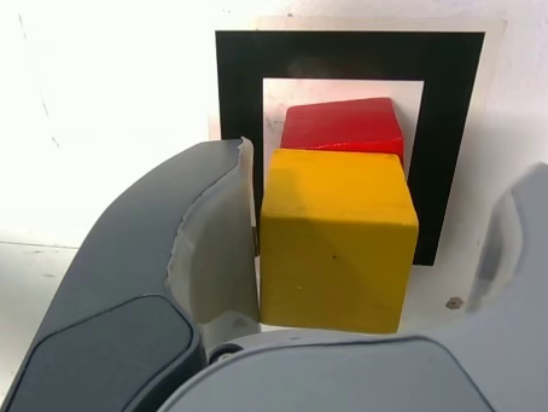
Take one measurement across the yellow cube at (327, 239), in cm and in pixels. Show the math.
Actual size ~ 4.0 cm
Endpoints: (260, 235), (416, 246)
Size in the image = sqrt((416 - 260)**2 + (246 - 235)**2) = 156 px
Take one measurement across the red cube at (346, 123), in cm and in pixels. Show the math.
Actual size ~ 4.3 cm
Endpoints: (286, 117), (401, 130)
Size in the image = sqrt((401 - 286)**2 + (130 - 117)**2) = 116 px
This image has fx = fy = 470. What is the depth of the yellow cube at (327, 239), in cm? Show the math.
Distance from the camera = focal length * actual size / size in the image = 470 * 4.0 / 156 = 12.1 cm
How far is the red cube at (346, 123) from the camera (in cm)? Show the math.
Distance from the camera = focal length * actual size / size in the image = 470 * 4.3 / 116 = 17.4 cm
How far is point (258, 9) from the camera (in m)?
0.17
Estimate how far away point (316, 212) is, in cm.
12.4
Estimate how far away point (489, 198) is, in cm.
19.9
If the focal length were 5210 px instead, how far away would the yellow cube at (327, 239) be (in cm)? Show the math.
Distance from the camera = focal length * actual size / size in the image = 5210 * 4.0 / 156 = 133.6 cm
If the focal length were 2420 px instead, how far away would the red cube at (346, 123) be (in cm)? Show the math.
Distance from the camera = focal length * actual size / size in the image = 2420 * 4.3 / 116 = 89.7 cm
